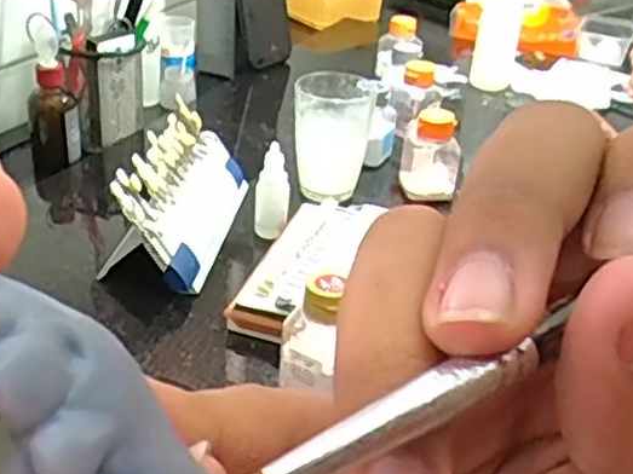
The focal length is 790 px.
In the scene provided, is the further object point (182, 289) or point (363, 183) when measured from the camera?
point (363, 183)

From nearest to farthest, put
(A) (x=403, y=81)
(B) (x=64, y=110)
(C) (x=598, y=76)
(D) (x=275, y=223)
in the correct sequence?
1. (D) (x=275, y=223)
2. (B) (x=64, y=110)
3. (A) (x=403, y=81)
4. (C) (x=598, y=76)

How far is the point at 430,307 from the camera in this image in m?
0.098

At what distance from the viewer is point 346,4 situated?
1.167 m

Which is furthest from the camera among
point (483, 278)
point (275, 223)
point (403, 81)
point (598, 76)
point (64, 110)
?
point (598, 76)

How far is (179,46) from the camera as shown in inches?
34.13

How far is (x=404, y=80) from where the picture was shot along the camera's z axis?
0.774 metres

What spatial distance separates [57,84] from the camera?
683mm

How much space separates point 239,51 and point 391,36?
0.584 feet

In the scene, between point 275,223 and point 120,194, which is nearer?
point 120,194

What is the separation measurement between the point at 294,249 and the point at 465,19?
2.283ft

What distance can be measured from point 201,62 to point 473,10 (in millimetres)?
435

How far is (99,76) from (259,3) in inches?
12.16

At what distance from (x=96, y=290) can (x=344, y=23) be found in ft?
2.507

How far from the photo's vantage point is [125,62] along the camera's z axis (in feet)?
2.352

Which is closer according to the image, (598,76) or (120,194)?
(120,194)

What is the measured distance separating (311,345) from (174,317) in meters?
0.123

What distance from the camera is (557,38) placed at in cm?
108.2

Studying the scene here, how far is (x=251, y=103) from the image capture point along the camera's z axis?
87.5 cm

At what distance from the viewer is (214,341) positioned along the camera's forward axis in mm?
491

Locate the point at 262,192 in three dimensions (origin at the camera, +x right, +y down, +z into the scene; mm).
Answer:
(-41, -33, 587)

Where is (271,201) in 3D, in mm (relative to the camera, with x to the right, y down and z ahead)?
(-33, -27, 587)

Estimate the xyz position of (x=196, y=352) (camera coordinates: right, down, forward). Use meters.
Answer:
(-0.073, 0.071, 0.480)
